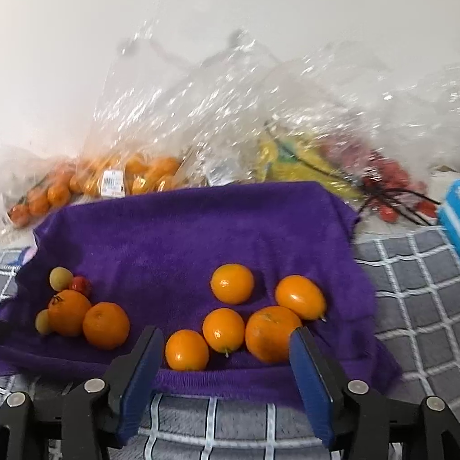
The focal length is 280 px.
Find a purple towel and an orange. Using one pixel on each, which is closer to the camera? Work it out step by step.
Purple towel: at (149, 254), depth ≈ 28.8 cm
Orange: at (269, 328), depth ≈ 18.6 cm
Depths: 18.6 < 28.8
Answer: orange
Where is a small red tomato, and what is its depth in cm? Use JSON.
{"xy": [79, 283], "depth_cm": 24.8}
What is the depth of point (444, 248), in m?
0.23
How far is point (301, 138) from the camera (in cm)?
29.0
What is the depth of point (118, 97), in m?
0.30
